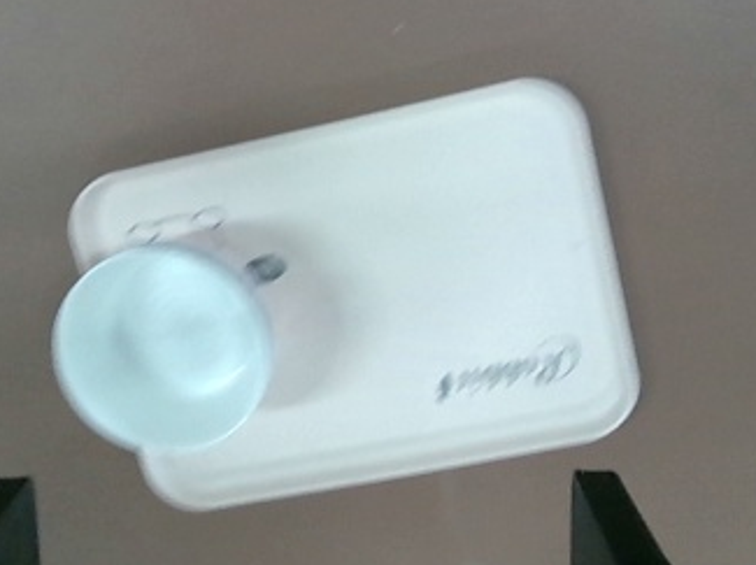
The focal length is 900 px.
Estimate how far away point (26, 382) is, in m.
0.57
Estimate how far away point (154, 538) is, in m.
0.58
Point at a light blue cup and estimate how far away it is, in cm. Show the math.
Position in the image: (166, 345)
Edge pixels: (52, 346), (270, 346)
Apparent size = 270 - 52 = 218 px
Physical size ≈ 12.2 cm
Distance = focal length · physical size / apparent size = 900 · 12.2 / 218 = 50.4 cm
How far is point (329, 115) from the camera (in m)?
0.52
